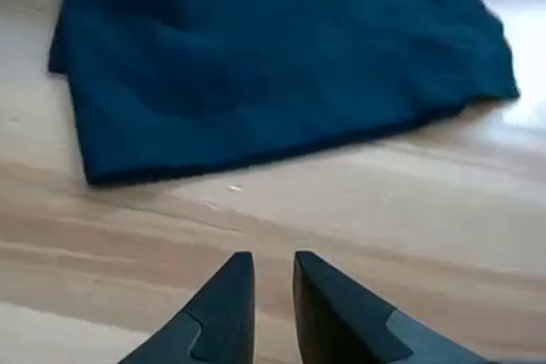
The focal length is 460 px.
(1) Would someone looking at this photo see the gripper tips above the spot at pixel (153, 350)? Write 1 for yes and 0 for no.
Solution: 1
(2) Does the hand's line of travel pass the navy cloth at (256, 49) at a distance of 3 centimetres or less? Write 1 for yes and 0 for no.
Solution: 0
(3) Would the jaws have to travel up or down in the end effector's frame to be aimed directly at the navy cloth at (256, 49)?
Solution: up
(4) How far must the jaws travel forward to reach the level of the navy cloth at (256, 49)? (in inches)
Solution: about 5.4 inches
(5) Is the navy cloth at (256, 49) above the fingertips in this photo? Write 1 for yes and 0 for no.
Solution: 1
